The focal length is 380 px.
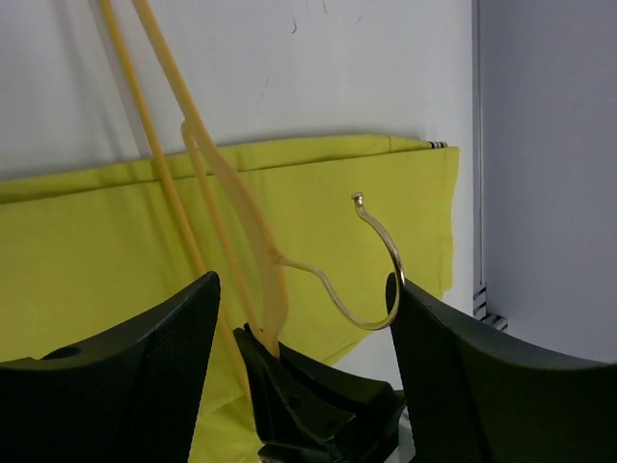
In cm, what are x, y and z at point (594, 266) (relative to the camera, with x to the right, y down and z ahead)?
(42.8, 5.0, 56.2)

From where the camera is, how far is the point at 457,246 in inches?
22.10

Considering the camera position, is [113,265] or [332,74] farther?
[332,74]

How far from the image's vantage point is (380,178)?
41.0cm

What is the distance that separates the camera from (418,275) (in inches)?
18.73

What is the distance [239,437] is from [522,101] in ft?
1.936

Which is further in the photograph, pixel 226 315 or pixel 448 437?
pixel 226 315

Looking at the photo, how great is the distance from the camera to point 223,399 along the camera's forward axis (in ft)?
1.120

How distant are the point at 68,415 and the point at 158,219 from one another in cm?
24.2

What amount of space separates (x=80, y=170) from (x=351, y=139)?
0.802 ft

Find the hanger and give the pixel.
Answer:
[236,207]

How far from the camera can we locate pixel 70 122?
249 mm

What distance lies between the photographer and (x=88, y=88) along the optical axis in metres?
0.252

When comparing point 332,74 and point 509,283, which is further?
point 509,283

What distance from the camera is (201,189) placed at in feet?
0.981

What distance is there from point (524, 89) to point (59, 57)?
0.584 metres

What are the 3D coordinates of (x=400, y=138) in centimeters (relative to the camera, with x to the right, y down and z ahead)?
(10.3, -10.8, 42.9)

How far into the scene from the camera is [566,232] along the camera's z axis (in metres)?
0.578
